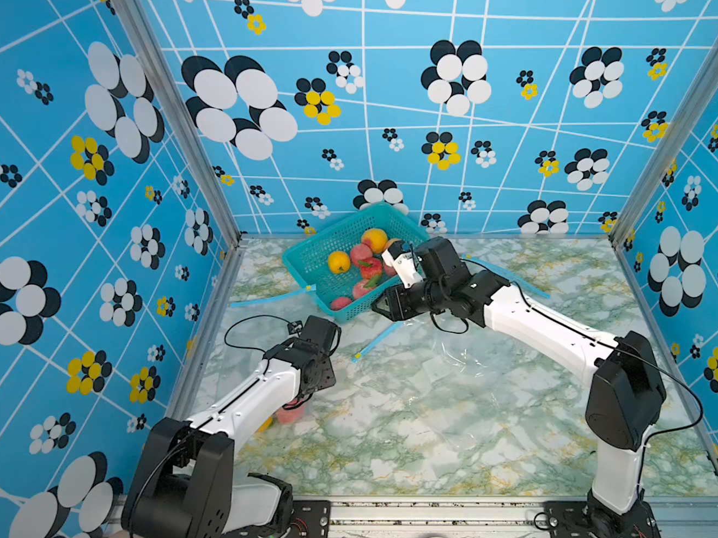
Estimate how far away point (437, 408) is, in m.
0.895
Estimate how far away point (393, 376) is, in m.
0.945
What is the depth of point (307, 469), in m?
0.818
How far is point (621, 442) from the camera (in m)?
0.502
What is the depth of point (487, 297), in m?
0.608
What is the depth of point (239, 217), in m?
1.221
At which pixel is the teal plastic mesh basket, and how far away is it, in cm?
(310, 259), 110.4 cm
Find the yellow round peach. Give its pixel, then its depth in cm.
(339, 261), 110.2 cm
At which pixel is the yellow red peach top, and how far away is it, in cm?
(374, 238), 114.2 cm
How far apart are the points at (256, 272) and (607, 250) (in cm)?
103.5
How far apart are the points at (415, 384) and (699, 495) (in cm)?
59.6
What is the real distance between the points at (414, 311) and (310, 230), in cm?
62.3
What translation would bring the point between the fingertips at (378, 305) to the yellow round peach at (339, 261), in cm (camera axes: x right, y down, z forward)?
-12.3, -9.8, 27.1
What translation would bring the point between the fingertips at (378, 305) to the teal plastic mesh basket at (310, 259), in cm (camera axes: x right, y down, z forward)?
-20.4, -10.4, 27.3
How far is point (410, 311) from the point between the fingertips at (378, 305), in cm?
10.3
